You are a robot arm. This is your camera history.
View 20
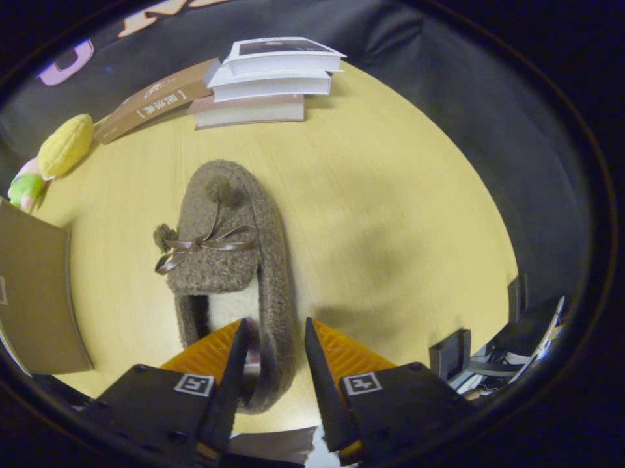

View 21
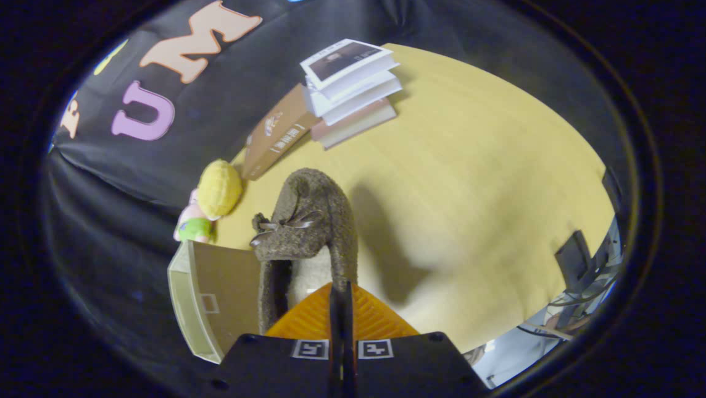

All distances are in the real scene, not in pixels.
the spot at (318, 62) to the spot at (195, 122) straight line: 57 centimeters
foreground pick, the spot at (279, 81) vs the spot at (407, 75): The spot at (407, 75)
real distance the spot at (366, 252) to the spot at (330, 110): 30 centimeters
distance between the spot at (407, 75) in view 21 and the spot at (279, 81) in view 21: 49 centimeters
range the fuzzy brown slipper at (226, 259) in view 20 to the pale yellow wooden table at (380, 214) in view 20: 18 centimeters
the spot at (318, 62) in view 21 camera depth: 41 centimeters
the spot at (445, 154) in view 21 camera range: 29 centimeters
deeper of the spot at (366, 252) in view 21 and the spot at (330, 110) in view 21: The spot at (330, 110) in view 21
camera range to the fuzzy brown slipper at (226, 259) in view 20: 13 centimeters
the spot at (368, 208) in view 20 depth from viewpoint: 24 centimeters
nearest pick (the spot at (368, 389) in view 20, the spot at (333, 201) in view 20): The spot at (368, 389) in view 20
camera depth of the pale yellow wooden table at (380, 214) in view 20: 23 centimeters
